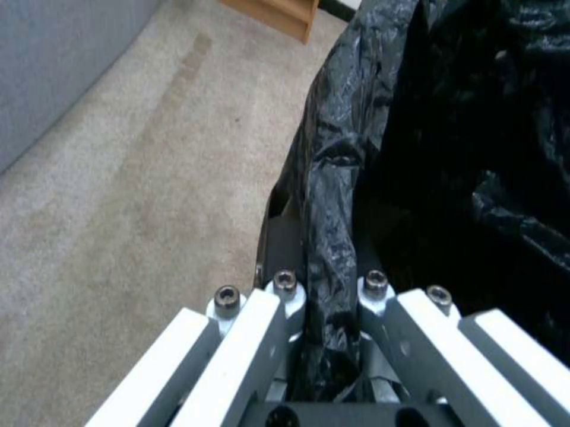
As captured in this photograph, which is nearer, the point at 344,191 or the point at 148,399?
the point at 148,399

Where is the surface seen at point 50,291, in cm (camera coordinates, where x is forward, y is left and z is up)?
(37.5, 30.6, -7.6)

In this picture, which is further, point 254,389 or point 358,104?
point 358,104

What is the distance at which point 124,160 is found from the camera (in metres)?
0.516

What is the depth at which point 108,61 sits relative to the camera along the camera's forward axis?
1.981ft

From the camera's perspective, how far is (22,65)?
409mm

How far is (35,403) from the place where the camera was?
0.317m

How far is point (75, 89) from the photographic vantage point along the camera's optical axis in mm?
521

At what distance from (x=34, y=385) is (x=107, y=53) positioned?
485 mm

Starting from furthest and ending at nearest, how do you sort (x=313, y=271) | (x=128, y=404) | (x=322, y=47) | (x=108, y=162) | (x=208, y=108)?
(x=322, y=47)
(x=208, y=108)
(x=108, y=162)
(x=313, y=271)
(x=128, y=404)

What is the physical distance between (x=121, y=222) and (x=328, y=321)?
0.458 metres

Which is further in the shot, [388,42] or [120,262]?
[120,262]

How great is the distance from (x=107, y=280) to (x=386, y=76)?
0.427 meters

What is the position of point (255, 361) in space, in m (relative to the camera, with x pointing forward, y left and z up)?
(0.071, 0.007, -0.027)

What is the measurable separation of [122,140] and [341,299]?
56.4cm

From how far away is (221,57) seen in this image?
79.8cm

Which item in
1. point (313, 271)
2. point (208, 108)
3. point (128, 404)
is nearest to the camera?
point (128, 404)

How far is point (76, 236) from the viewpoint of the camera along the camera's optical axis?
1.378 feet

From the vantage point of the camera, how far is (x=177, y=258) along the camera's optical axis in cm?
45.7

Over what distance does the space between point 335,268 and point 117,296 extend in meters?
0.403

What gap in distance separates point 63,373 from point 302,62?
0.849 meters

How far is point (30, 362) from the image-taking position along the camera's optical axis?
333 millimetres

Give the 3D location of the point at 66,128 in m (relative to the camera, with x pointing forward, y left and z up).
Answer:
(0.505, 0.385, 0.112)
